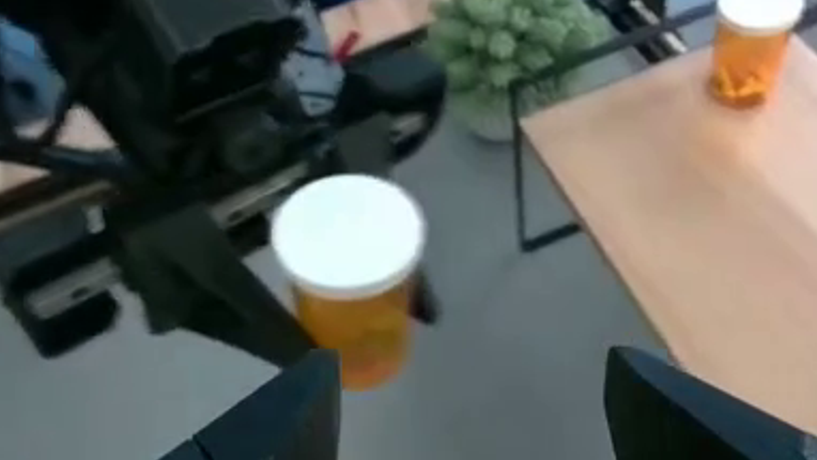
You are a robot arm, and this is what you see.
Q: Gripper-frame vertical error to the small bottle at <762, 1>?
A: It's 61 mm up in the gripper's frame.
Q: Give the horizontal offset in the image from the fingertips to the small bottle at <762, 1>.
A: Just about 182 mm right.
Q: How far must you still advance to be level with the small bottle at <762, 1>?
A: It's 327 mm.
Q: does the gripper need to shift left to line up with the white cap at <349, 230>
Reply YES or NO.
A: YES
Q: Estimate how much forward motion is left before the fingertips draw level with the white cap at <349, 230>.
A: The white cap at <349, 230> is 106 mm ahead.
